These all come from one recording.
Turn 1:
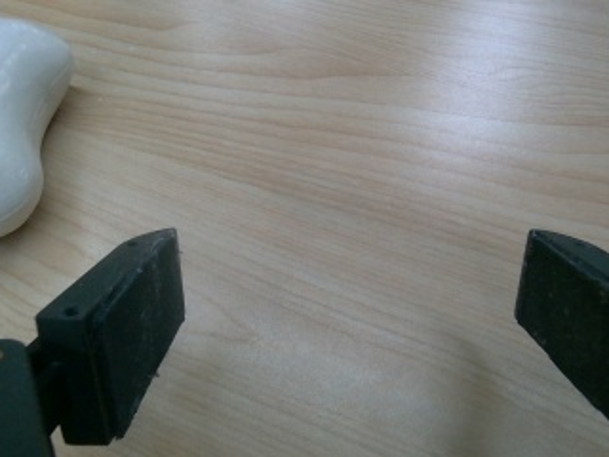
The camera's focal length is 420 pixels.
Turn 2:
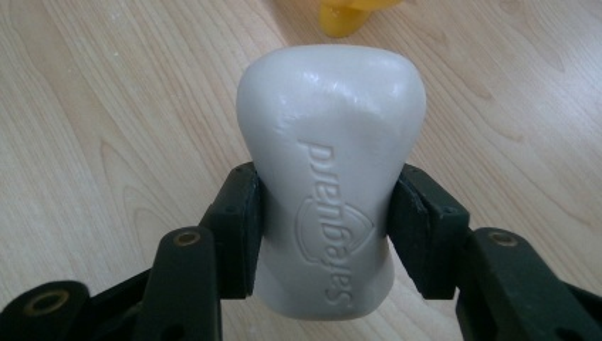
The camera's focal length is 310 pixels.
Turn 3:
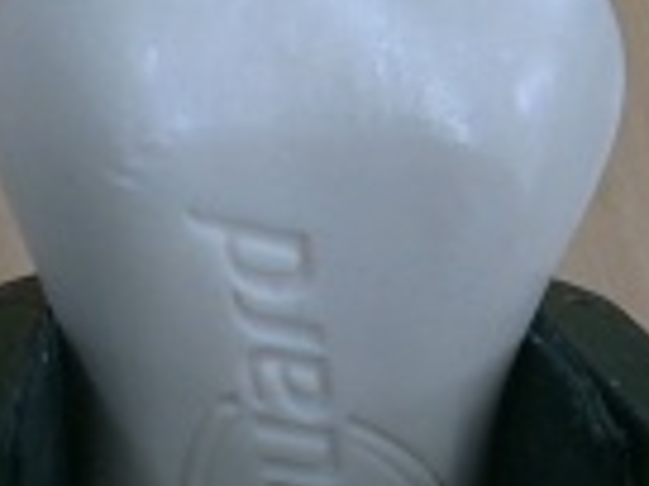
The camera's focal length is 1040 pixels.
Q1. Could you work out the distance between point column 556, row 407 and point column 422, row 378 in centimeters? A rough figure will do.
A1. Estimated: 1 centimetre.

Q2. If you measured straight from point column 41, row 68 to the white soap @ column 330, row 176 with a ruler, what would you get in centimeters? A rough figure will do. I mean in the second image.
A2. It comes to 21 centimetres.

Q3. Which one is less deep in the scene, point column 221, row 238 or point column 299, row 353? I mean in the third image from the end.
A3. The closer one is point column 299, row 353.

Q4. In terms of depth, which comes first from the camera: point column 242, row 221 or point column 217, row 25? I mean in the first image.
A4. Point column 242, row 221 sits closer.

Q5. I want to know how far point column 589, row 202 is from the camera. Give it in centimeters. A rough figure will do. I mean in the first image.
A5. It's about 14 centimetres away.

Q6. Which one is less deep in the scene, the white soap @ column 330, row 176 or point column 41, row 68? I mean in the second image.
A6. The nearer one is the white soap @ column 330, row 176.

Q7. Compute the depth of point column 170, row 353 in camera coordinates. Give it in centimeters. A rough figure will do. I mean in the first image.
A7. That's 11 centimetres.

